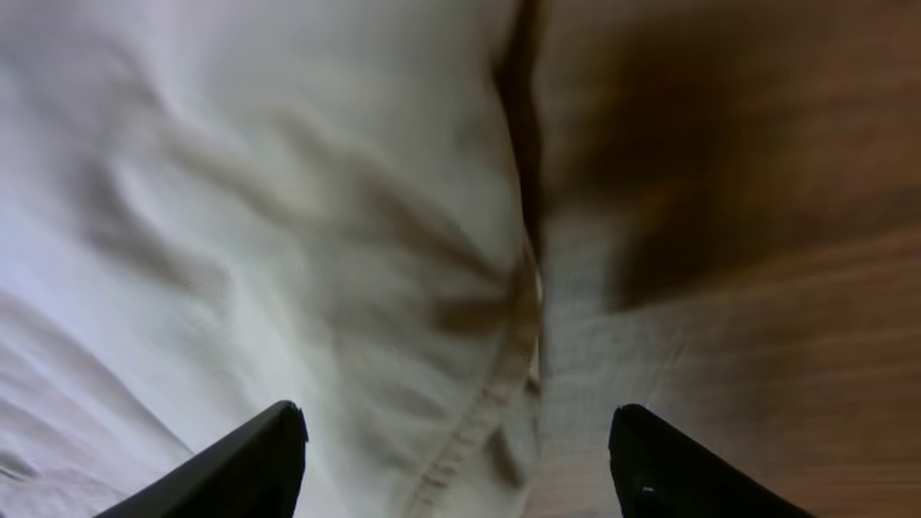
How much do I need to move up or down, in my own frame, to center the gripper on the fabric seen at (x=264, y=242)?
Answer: 0.022 m up
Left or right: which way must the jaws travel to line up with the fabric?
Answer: left
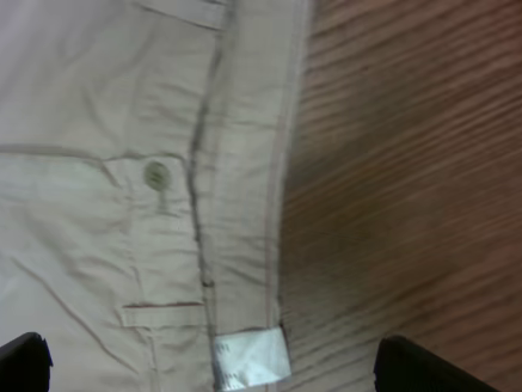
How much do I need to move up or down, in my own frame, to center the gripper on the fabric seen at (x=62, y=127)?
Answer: 0.018 m up
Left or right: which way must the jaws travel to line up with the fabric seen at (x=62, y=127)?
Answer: left
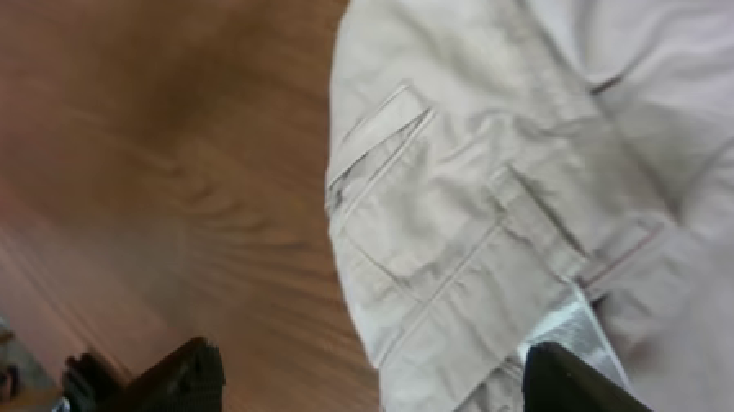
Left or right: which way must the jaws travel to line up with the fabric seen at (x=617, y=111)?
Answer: right
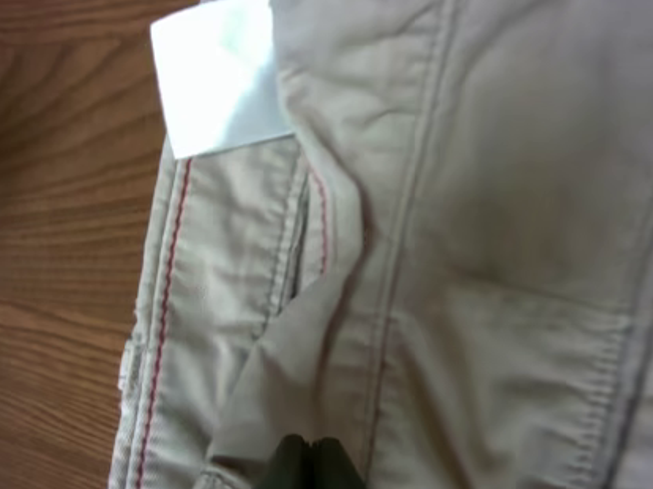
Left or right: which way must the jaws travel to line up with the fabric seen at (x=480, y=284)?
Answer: right
